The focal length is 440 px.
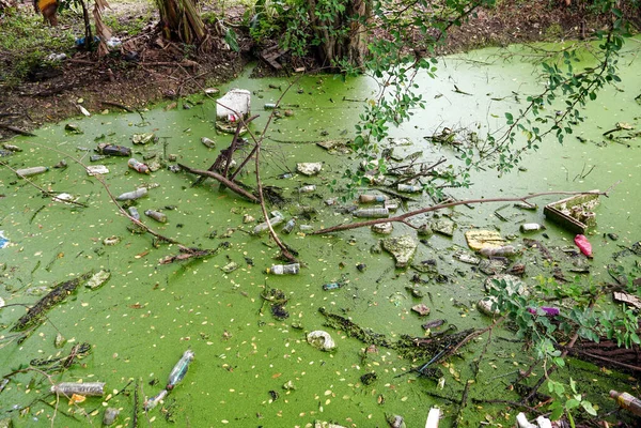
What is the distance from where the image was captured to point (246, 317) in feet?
6.79

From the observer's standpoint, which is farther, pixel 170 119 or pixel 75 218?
pixel 170 119

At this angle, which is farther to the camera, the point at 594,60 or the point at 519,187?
the point at 594,60

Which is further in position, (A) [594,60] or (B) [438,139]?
(A) [594,60]

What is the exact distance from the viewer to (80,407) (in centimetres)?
170

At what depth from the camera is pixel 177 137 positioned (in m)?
3.45

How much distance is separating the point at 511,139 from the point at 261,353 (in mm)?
1619

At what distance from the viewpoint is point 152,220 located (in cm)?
264

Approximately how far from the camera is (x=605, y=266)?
2385 mm

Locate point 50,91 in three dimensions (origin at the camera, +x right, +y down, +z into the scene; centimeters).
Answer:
(-226, -103, 368)

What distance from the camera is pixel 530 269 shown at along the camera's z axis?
237 cm

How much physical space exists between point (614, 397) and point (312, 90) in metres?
3.35

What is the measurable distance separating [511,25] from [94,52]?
14.8 feet

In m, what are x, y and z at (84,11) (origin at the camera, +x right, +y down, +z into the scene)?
(-2.10, -1.80, 3.91)

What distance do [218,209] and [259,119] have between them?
4.04ft

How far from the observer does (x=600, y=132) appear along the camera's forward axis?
3525mm

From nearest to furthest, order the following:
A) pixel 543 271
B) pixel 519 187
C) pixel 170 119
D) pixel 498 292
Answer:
pixel 498 292
pixel 543 271
pixel 519 187
pixel 170 119

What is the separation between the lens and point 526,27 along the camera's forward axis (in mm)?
5160

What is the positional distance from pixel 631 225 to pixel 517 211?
65cm

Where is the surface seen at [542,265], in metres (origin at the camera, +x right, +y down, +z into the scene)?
(1.21, 0.28, 2.39)

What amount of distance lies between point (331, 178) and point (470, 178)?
955mm

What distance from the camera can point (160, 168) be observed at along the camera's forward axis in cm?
309

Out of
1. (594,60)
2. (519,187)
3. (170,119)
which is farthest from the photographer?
(594,60)
